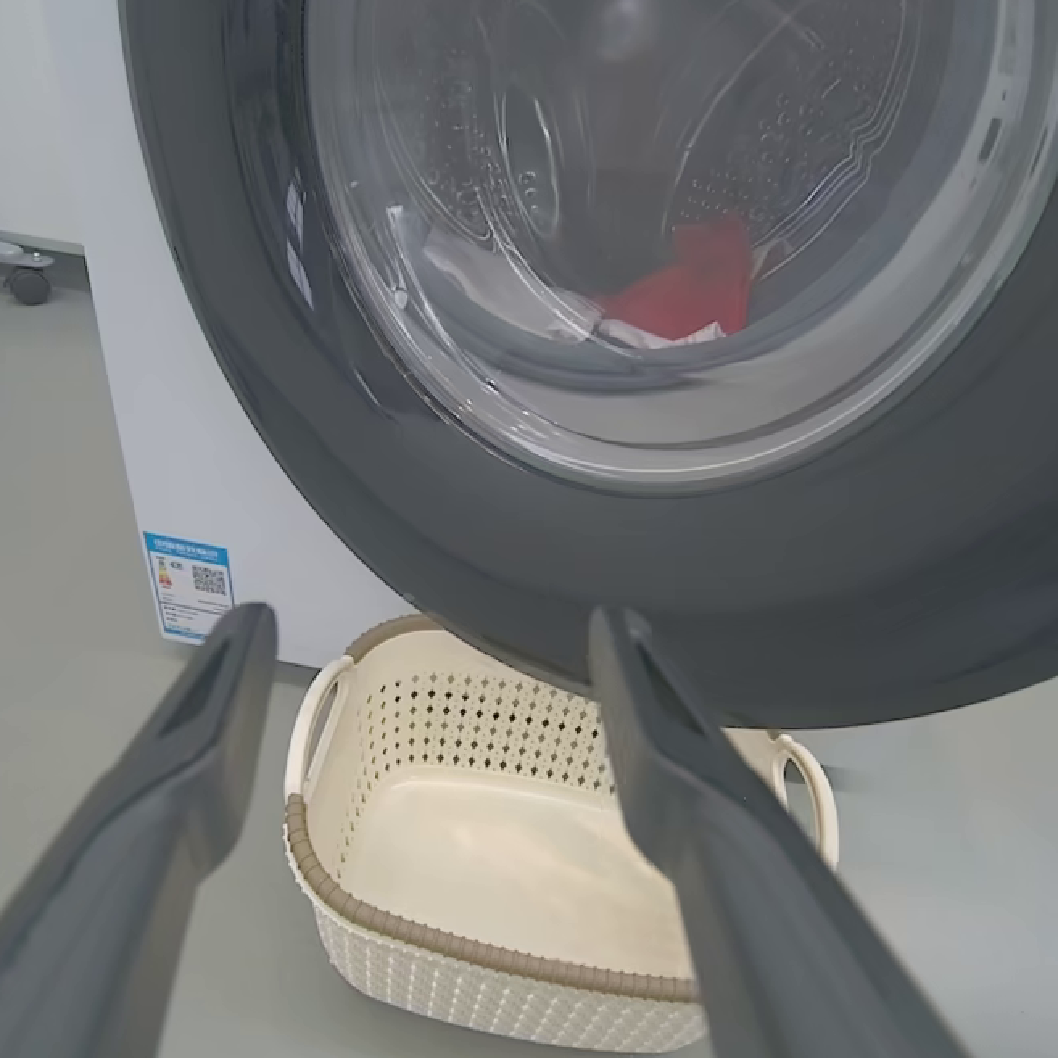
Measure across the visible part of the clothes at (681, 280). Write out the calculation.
Physical size ≈ 7.3 cm
Edges: (623, 288), (751, 271)
Size in pixels = √((751 - 623)² + (288 - 271)²) = 129 px
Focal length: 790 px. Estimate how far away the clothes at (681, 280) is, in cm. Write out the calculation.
Distance = focal length × physical size / size in pixels = 790 × 7.3 / 129 = 44.7 cm
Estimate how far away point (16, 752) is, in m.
0.601
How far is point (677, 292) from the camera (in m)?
0.463
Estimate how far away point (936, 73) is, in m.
0.350
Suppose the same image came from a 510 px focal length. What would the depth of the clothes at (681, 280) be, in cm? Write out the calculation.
Distance = focal length × physical size / size in pixels = 510 × 7.3 / 129 = 28.9 cm
